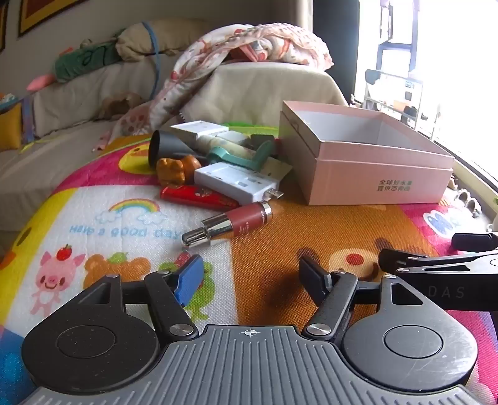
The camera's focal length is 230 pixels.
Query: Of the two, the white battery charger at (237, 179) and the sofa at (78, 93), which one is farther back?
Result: the sofa
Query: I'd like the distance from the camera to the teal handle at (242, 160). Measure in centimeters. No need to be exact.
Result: about 26 cm
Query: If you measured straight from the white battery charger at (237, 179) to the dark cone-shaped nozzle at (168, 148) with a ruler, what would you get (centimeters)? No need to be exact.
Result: about 10 cm
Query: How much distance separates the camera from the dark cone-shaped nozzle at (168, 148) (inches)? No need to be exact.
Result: about 10 in
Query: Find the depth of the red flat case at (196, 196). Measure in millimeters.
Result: about 219 mm
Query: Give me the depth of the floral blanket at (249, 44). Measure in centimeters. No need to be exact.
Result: about 40 cm
